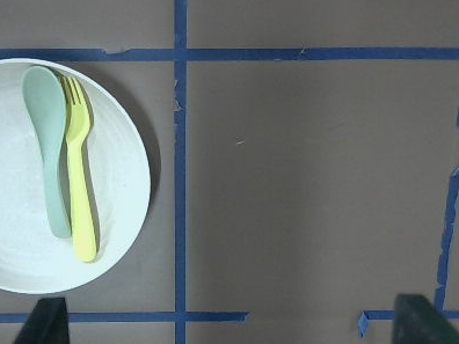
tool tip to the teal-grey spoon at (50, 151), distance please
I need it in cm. around 31.5 cm
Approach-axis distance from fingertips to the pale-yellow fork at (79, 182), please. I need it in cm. around 29.3 cm
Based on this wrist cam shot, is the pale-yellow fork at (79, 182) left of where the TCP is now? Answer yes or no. yes
